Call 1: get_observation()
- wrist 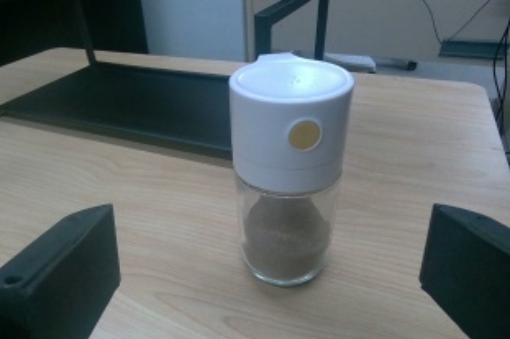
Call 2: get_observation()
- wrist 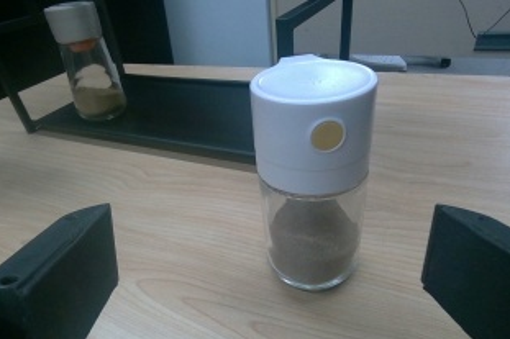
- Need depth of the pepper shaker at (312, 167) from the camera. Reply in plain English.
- 189 millimeters.
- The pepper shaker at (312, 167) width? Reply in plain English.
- Around 63 millimeters across.
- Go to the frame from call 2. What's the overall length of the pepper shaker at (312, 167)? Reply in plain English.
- I make the pepper shaker at (312, 167) about 151 millimeters.
